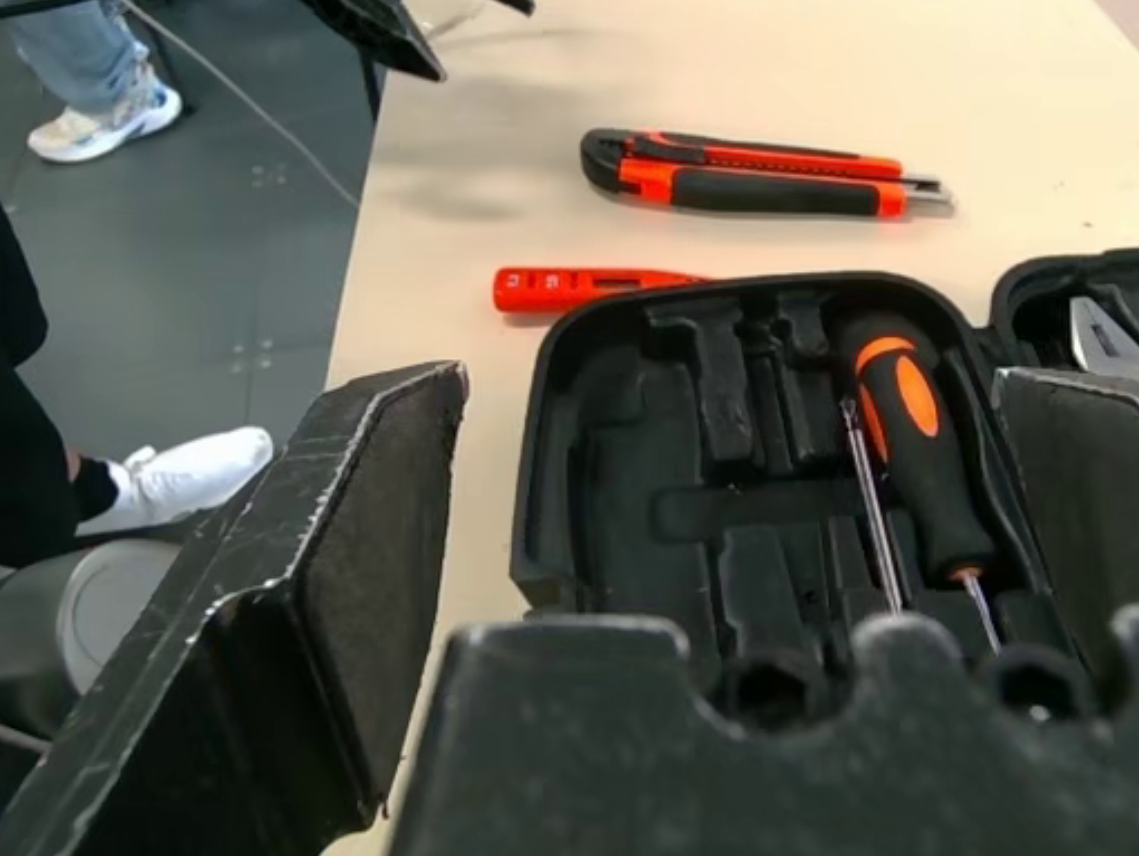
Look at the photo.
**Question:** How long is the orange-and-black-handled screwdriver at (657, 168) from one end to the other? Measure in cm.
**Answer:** 15.4cm

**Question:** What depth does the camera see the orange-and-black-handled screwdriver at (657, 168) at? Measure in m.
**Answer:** 0.369m

